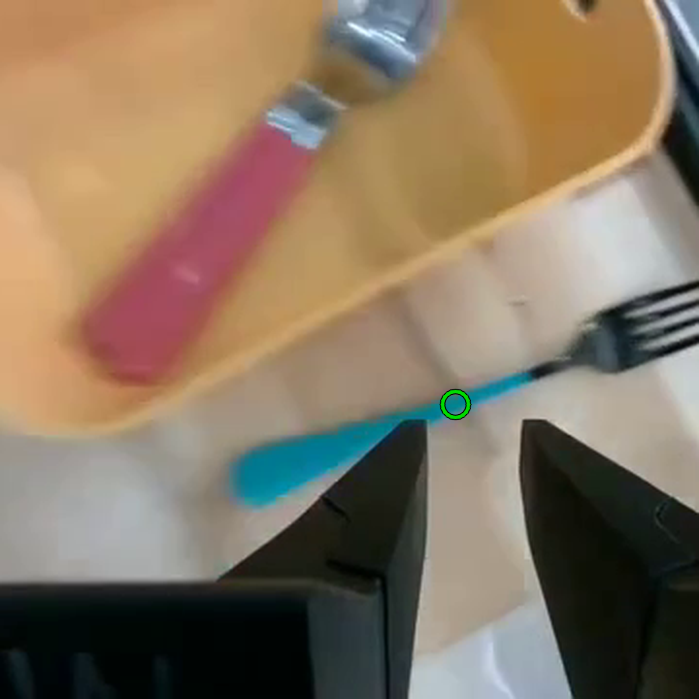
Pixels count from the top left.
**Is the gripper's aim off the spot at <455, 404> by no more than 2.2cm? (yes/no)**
No

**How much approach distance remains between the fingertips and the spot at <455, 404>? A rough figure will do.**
11cm or so.

